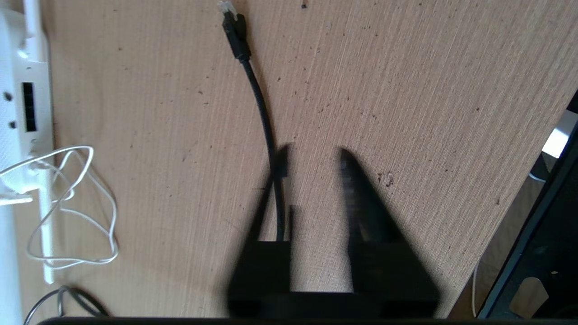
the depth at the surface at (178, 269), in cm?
About 30.8 cm.

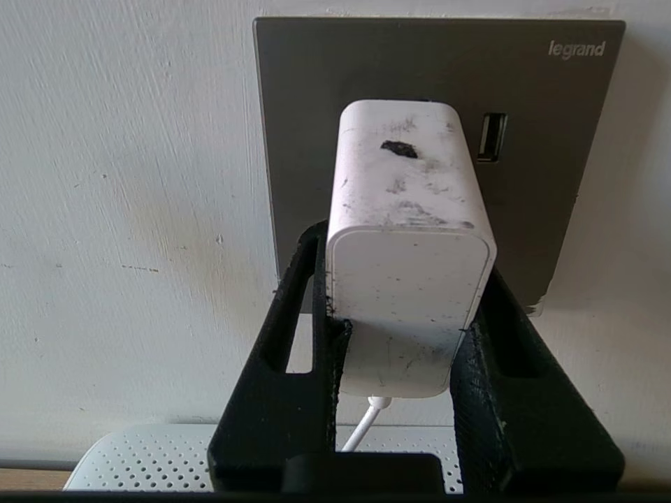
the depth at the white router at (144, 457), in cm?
About 19.2 cm.

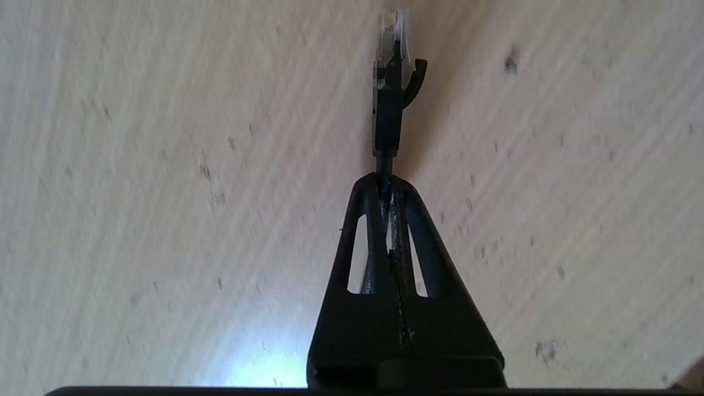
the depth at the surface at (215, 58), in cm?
About 11.8 cm.

